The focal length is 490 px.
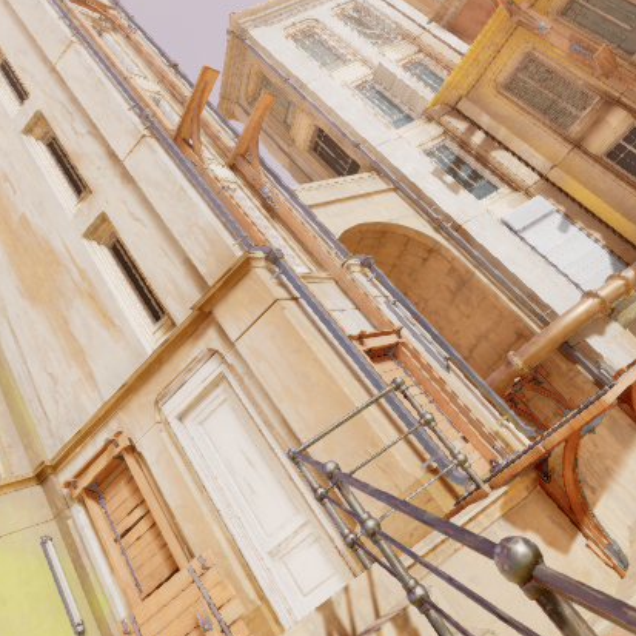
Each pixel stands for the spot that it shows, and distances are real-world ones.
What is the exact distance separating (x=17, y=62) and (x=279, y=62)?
29.1ft

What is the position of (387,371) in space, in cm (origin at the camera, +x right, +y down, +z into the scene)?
(113, 91, 822)

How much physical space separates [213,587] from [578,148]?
585 inches

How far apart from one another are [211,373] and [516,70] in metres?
14.1

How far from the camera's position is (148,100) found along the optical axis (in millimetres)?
10788

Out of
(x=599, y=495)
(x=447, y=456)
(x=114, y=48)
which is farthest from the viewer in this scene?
(x=114, y=48)

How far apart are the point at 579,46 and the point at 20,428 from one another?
16.7m

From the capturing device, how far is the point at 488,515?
11.2ft

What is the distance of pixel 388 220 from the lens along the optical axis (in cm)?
1409

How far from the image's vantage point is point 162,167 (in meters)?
9.19

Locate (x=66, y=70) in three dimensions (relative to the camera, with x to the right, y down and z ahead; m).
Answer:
(-5.69, -5.58, 11.04)

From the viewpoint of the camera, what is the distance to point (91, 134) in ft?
34.3

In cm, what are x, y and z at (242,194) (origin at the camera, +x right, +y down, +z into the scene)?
(-172, -275, 1110)

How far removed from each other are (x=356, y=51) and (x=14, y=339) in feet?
50.2

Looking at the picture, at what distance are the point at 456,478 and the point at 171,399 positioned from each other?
184 inches

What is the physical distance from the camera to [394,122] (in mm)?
17158

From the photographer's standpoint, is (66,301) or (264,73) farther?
(264,73)

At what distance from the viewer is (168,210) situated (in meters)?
8.91

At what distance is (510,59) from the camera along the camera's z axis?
52.1 feet

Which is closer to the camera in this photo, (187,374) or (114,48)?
(187,374)

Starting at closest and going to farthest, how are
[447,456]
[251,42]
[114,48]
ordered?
[447,456]
[114,48]
[251,42]

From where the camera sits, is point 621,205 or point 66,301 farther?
point 621,205

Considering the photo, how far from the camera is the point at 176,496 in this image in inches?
299
